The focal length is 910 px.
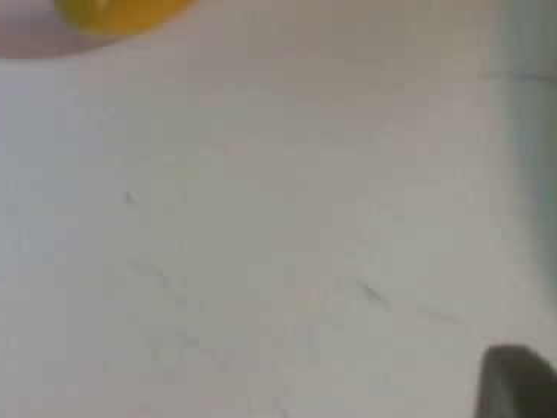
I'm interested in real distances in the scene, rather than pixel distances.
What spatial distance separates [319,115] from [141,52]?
0.056 meters

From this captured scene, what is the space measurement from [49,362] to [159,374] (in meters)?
0.035

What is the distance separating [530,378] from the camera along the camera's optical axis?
10.6cm

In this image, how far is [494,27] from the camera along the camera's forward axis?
0.832 feet

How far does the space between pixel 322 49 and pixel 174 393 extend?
10.8 cm

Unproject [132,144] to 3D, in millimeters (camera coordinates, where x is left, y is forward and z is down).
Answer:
(44, 271, -19)

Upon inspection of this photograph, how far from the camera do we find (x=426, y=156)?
25.5 cm

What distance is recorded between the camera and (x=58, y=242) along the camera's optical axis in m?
0.274

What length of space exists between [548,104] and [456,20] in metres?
0.034

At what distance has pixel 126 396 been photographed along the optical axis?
0.269 metres

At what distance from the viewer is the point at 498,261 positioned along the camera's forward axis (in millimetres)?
250

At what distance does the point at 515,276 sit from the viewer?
249mm

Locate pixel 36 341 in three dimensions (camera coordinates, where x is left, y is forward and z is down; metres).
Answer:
(0.074, 0.275, 0.041)

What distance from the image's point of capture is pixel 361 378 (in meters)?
0.256

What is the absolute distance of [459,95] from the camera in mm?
254

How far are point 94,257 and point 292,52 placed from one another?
8.4 centimetres

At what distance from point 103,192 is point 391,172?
85 mm

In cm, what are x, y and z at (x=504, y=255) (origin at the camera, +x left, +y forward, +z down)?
(-6.0, 25.0, 1.3)
